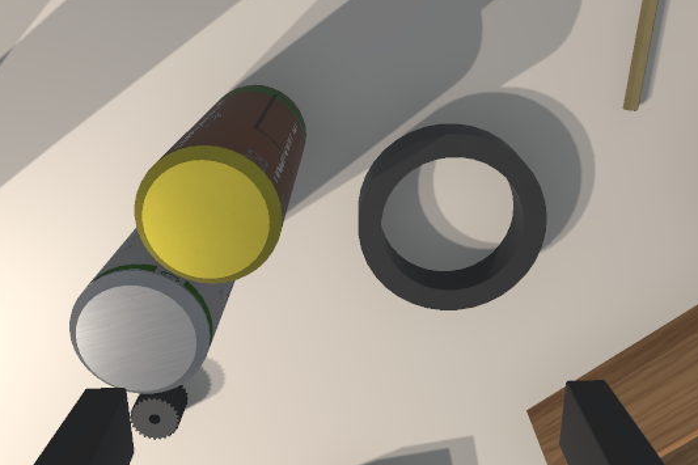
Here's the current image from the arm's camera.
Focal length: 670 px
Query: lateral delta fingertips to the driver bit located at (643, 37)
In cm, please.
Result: Right by 15.4 centimeters.
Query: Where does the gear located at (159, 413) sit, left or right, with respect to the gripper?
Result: Left.
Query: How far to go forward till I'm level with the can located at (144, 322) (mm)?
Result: 85 millimeters.
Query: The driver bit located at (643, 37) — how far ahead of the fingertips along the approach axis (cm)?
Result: 21.0 centimeters.
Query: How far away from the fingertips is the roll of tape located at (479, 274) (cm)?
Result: 22.4 centimeters.
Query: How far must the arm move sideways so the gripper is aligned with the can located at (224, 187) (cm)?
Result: Left by 4.2 centimeters.
